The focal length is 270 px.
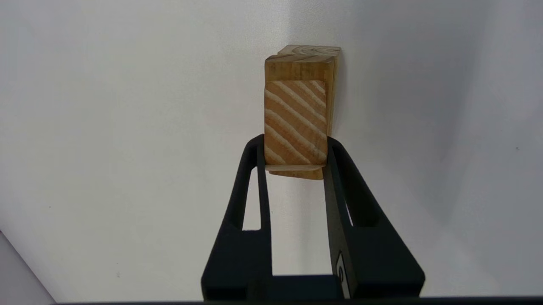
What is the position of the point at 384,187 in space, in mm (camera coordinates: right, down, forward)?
(73, 21, 184)

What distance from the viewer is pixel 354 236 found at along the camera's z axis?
0.075 meters

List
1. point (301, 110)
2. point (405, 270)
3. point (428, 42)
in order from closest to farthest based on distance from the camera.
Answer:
point (405, 270) → point (301, 110) → point (428, 42)

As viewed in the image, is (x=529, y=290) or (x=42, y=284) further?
(x=42, y=284)

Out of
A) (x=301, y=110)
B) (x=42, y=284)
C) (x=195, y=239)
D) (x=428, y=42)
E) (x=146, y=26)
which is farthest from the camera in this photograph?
(x=42, y=284)

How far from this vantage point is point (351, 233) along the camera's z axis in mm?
76

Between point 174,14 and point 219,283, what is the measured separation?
15.4 cm

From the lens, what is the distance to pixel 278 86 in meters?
0.105

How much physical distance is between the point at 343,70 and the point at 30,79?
0.755 ft

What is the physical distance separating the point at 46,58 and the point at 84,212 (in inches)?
6.17

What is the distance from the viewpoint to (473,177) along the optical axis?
16.7cm

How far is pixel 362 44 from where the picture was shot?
0.144m

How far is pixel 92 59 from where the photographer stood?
18.5 centimetres

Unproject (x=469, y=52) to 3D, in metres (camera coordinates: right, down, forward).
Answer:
(0.097, -0.052, 0.135)

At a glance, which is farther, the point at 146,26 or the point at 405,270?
the point at 146,26

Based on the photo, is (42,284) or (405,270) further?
(42,284)

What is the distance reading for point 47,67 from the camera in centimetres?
19.7

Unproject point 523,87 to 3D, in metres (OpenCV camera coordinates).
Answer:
(0.126, -0.035, 0.138)

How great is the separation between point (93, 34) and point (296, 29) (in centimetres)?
13.3

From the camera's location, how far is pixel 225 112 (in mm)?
183

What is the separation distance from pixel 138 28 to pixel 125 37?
0.039 feet

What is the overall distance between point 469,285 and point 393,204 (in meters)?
0.099

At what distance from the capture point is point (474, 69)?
0.139m
